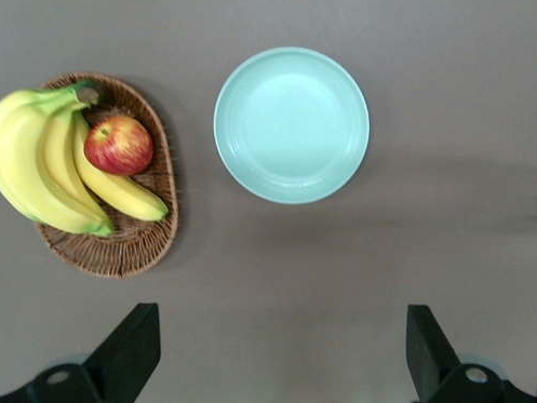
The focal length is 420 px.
Forward gap along the gripper's axis between gripper tips and the pale mint-green plate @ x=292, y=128, in cm?
The pale mint-green plate: 39.2 cm.
